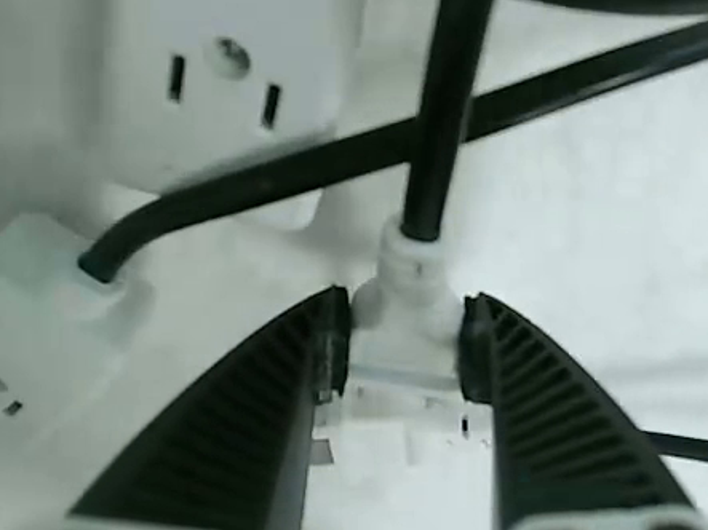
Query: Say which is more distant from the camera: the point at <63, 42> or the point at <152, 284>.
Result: the point at <152, 284>
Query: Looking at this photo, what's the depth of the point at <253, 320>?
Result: 14.4 centimetres
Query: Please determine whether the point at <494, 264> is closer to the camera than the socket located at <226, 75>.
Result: no
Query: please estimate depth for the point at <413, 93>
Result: 10.8 centimetres
